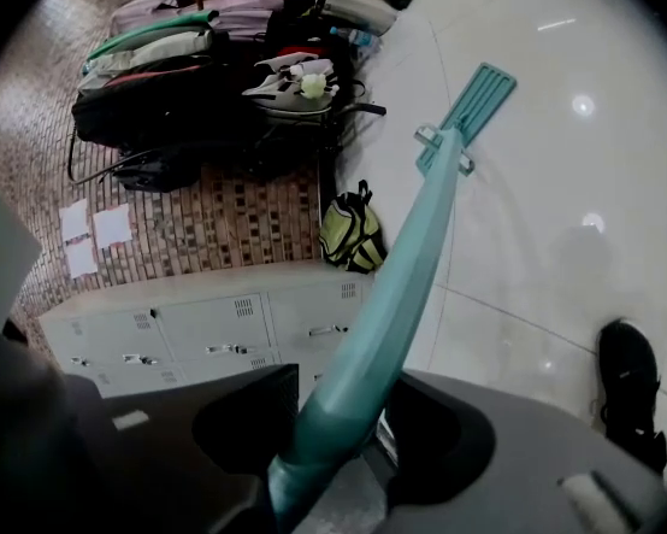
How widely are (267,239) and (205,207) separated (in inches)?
14.51

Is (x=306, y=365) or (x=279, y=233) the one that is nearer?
(x=306, y=365)

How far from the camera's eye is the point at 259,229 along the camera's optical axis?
0.93 metres

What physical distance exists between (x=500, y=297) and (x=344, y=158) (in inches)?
35.73

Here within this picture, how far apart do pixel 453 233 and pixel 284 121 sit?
81.3cm

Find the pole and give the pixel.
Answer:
[372, 335]

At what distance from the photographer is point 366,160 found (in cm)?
72.0

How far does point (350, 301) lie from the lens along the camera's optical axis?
2.521ft

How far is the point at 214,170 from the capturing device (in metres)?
0.78

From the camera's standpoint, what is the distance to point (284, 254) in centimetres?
101.0

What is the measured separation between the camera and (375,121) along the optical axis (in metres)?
0.62

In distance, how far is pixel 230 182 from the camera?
0.83 m

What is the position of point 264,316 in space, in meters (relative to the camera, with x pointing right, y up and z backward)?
(-0.261, -0.183, -0.644)

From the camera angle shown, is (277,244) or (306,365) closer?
(306,365)

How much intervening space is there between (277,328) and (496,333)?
27.51 inches

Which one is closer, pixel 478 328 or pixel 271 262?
pixel 478 328

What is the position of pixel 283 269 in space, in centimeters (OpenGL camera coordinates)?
(-23.9, -1.0, -85.1)

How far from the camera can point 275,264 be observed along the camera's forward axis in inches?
37.26
